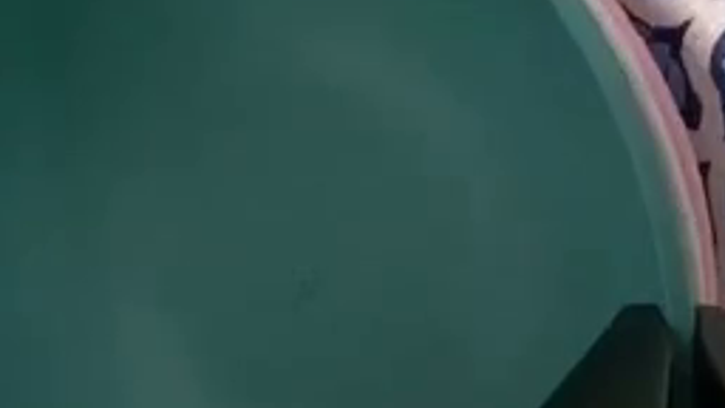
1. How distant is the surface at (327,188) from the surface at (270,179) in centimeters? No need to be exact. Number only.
1
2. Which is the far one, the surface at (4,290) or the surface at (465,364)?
surface at (4,290)
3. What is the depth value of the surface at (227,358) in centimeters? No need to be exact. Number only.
17
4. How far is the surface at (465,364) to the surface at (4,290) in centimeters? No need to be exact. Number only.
8
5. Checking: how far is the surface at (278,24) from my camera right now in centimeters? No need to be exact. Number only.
16
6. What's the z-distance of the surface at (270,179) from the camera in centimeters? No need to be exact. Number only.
17
